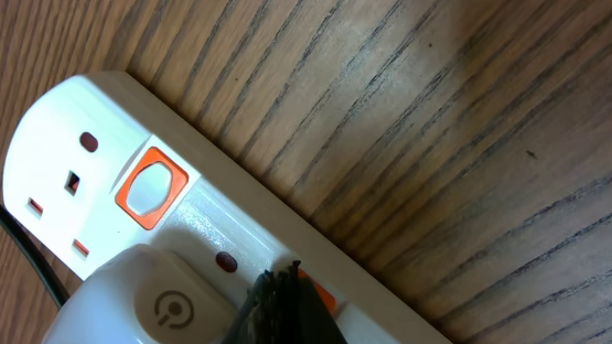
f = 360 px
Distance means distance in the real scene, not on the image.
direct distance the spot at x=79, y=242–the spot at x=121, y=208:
2.8 centimeters
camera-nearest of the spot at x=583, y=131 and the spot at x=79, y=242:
the spot at x=583, y=131
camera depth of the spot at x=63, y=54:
12.9 centimeters
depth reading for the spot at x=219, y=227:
10.2 centimeters
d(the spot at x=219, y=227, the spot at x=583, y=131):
9.6 centimeters
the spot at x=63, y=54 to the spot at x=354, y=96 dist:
11.1 centimeters
